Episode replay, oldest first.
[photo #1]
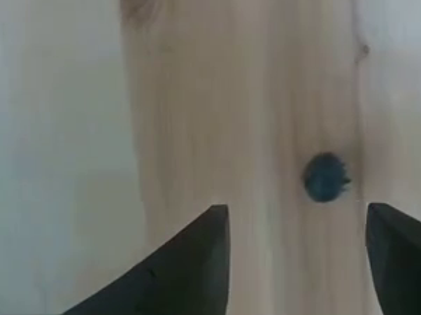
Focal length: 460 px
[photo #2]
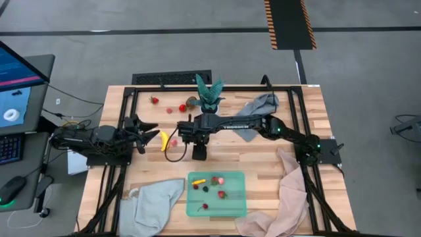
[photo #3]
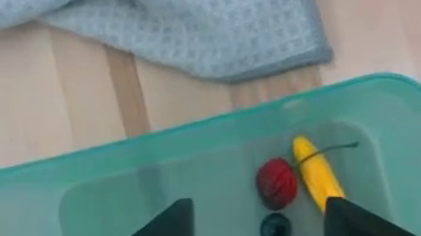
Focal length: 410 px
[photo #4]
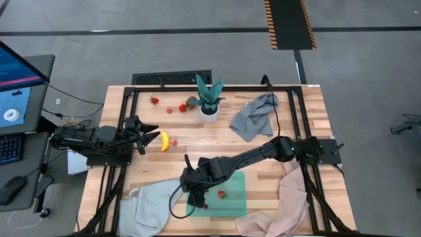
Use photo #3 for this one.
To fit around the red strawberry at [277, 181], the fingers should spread 2cm.
